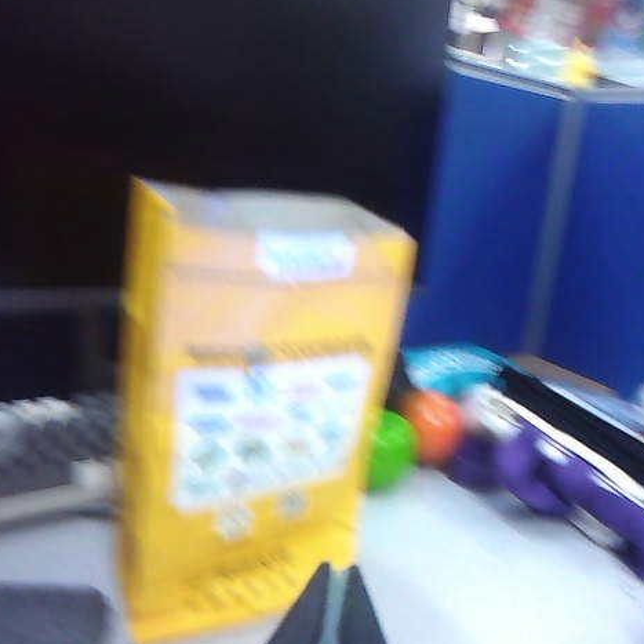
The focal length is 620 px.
Looking at the gripper, is the bag at (253, 406) off to its left or its right?
Answer:
left
The bag at (253, 406): still ahead of the fingertips after they advance 0.5 metres in the direction they face? Reply YES or NO.
Answer:
NO
